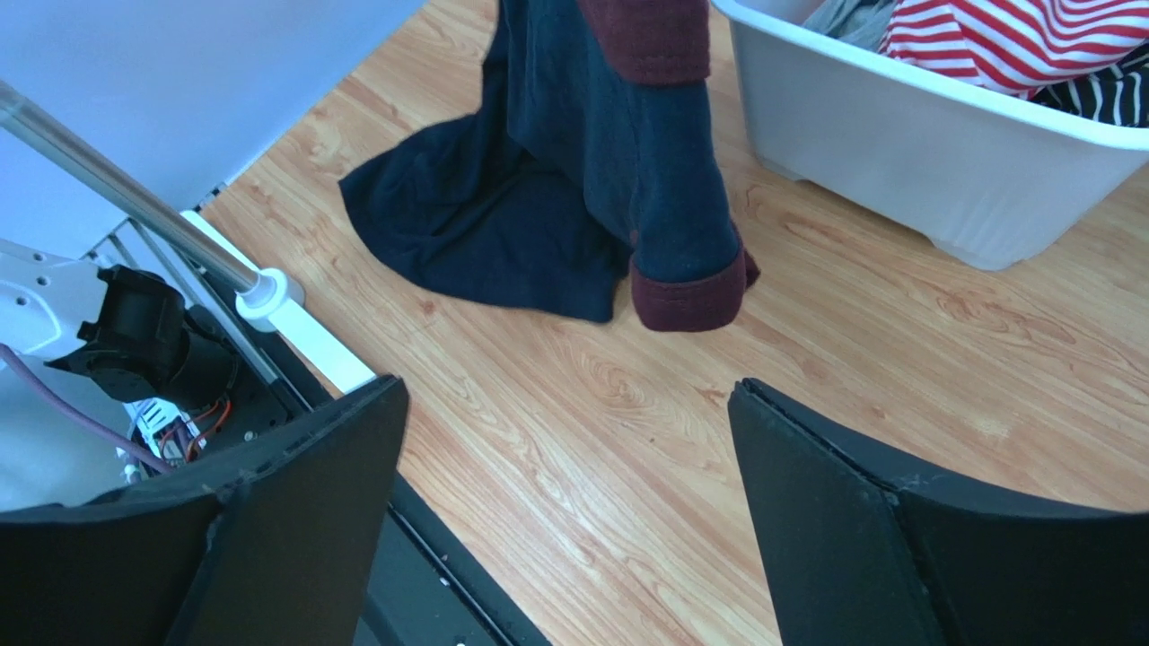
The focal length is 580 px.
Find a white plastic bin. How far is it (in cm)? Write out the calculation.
Position in the image: (975, 164)
Edge pixels: (738, 70), (1089, 209)
Apparent span = sqrt((1089 - 738)**2 + (209 - 70)**2) = 378 px
Real span ~ 22.2 cm
Depth = focal length * real span / apparent span = 580 * 22.2 / 378 = 34.1 cm
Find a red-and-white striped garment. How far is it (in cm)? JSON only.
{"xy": [1015, 46], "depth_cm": 31.2}
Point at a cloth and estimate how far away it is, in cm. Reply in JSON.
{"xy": [552, 194], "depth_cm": 54.1}
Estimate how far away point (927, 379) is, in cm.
39.6
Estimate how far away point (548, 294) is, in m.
0.50
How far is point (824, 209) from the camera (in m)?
0.47
